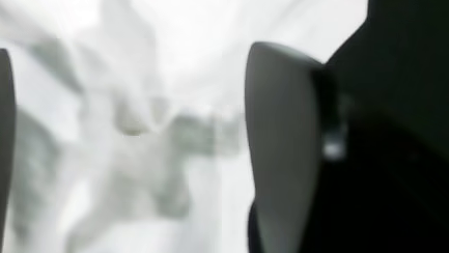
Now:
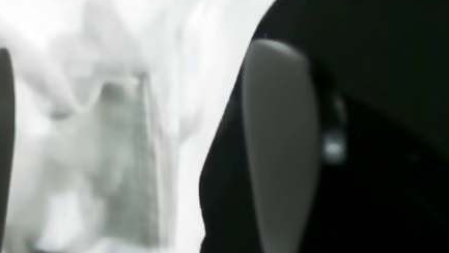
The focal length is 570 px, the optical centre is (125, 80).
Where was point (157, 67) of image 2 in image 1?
[229, 97]
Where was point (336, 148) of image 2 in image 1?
on the gripper
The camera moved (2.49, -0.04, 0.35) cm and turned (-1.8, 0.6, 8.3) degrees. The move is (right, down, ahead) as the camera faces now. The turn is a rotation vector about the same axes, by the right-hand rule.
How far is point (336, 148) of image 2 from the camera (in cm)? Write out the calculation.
Same point in image 1: it moves with the camera, so can't triangulate
Depth ~ 7.9 cm
